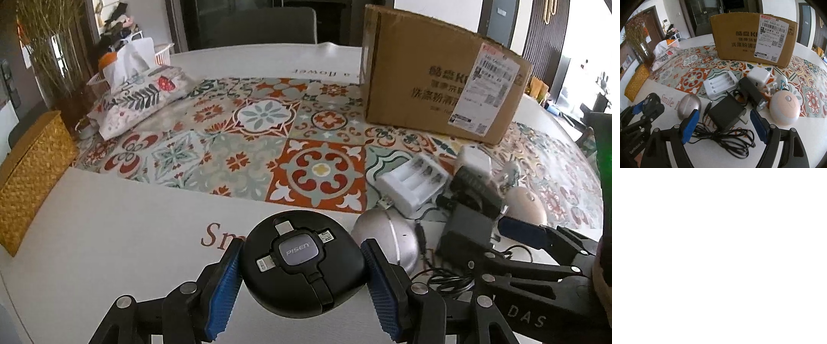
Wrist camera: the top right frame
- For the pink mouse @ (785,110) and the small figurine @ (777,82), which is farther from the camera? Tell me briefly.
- The small figurine is more distant.
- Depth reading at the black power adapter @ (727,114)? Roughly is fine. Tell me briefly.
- 12 centimeters, roughly.
